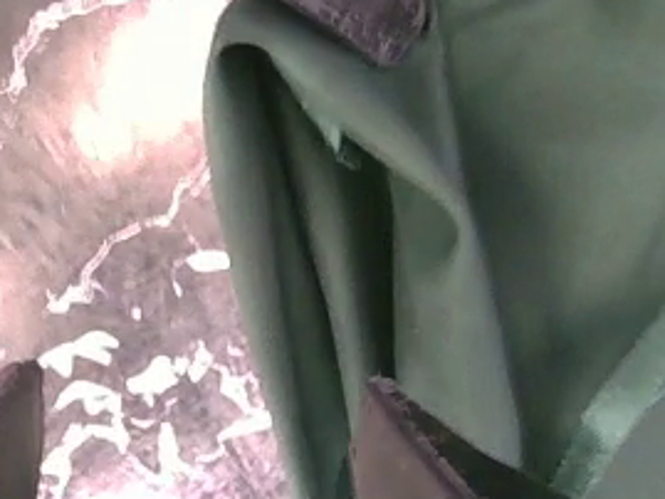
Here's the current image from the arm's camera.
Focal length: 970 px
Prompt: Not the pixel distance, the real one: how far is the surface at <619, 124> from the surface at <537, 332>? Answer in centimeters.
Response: 4.6 centimetres

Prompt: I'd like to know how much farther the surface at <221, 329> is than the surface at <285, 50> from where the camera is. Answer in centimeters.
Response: 5.5 centimetres

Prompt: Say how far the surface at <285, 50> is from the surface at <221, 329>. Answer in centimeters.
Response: 8.1 centimetres

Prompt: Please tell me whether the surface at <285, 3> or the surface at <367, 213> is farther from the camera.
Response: the surface at <367, 213>

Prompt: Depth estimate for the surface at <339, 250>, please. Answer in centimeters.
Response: 21.4 centimetres

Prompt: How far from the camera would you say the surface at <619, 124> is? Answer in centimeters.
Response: 20.0 centimetres

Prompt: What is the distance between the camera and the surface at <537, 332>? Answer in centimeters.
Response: 21.4 centimetres

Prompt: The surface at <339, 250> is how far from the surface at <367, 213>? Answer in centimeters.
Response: 1.0 centimetres

